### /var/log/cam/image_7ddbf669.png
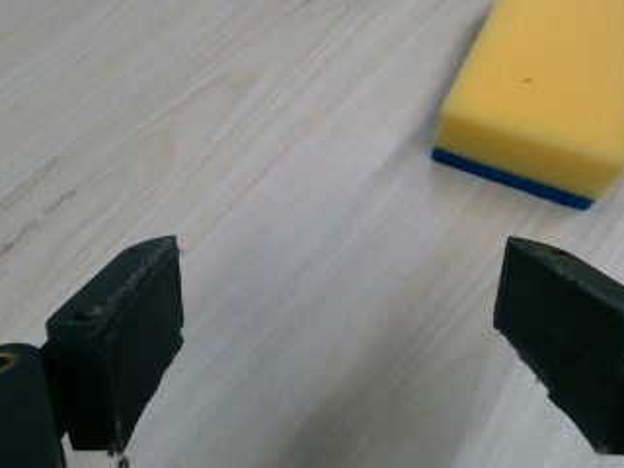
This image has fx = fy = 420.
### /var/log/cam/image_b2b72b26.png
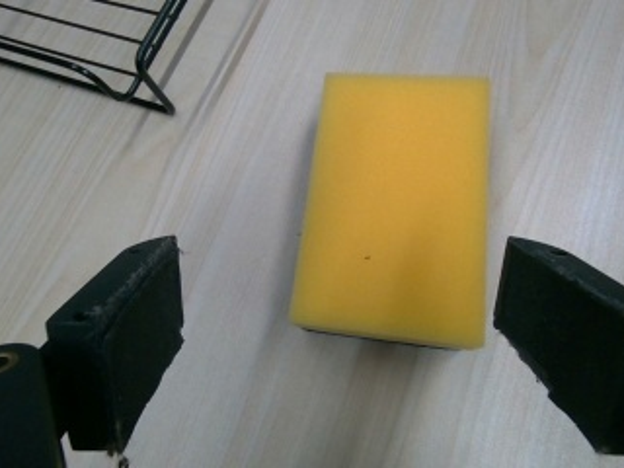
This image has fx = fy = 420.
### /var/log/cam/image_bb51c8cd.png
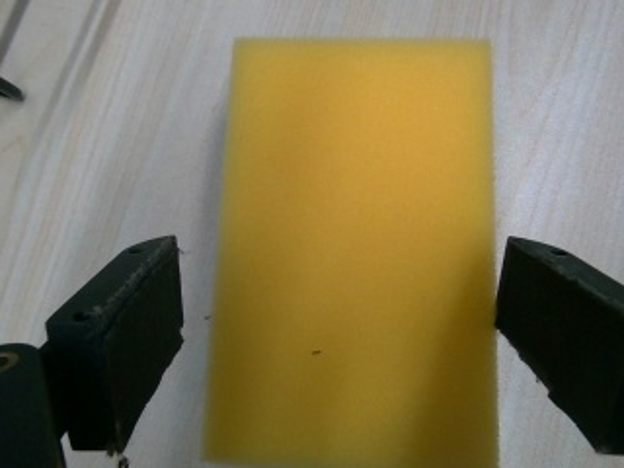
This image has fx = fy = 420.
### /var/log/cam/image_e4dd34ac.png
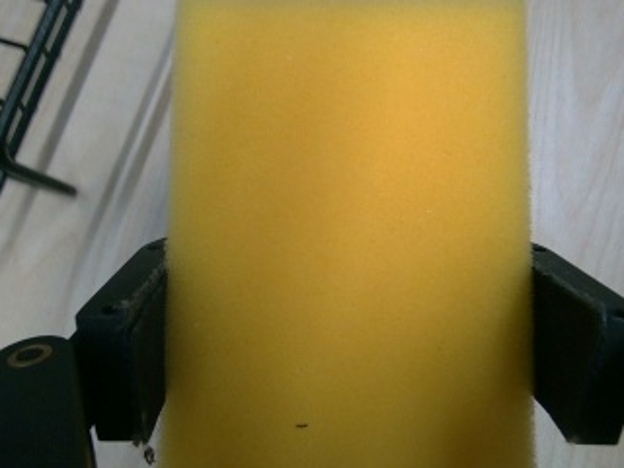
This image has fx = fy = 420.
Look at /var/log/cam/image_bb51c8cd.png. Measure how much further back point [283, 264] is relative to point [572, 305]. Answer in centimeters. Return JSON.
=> {"estimate_cm": 3.0}
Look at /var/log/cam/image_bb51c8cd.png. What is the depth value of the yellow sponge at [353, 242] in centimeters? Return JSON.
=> {"estimate_cm": 10.5}
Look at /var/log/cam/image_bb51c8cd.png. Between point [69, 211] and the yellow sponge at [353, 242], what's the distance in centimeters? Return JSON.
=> {"estimate_cm": 10.4}
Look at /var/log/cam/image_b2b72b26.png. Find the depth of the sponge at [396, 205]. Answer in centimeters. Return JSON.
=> {"estimate_cm": 16.4}
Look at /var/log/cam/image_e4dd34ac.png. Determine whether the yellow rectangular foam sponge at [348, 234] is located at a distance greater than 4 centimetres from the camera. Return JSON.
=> {"estimate": true}
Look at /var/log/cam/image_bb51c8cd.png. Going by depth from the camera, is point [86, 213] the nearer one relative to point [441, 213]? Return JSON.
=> {"estimate": false}
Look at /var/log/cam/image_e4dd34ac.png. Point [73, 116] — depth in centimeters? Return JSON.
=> {"estimate_cm": 15.7}
